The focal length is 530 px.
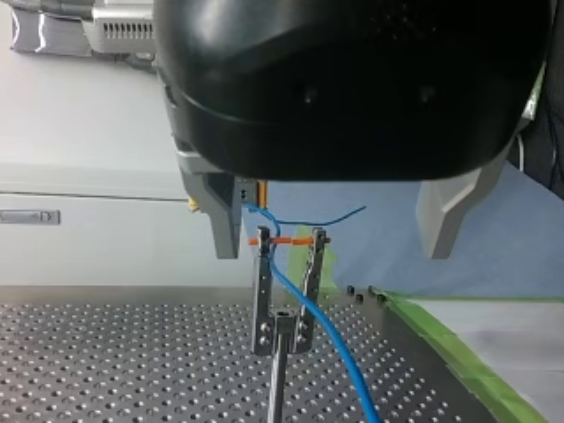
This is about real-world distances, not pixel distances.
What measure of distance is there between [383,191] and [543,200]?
32.2 cm

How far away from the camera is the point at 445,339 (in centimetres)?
57.0

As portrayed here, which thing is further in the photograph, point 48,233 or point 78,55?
point 78,55

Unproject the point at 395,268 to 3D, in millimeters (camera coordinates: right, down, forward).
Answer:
(185, 93, 867)

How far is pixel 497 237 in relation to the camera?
37.58 inches

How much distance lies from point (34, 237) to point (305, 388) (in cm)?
78.2

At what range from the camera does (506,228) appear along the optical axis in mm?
983

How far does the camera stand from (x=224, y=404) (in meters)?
0.405

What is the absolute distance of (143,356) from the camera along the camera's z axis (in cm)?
47.5

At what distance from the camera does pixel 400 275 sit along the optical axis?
848 millimetres

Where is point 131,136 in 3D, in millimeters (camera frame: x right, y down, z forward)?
(-355, -176, 1278)

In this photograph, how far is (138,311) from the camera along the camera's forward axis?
57.2 centimetres

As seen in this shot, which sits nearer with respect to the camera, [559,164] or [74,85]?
[559,164]

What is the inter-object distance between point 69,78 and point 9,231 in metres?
0.396

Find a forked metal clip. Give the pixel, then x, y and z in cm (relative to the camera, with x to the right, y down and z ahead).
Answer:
[261,302], at (-1.0, 4.4, 25.7)

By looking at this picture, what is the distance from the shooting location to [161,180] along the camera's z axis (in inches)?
47.42

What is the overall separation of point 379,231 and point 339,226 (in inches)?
2.89

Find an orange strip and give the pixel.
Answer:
(289, 240)

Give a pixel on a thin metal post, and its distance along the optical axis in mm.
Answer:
[275, 388], 269 mm

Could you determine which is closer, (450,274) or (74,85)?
(450,274)
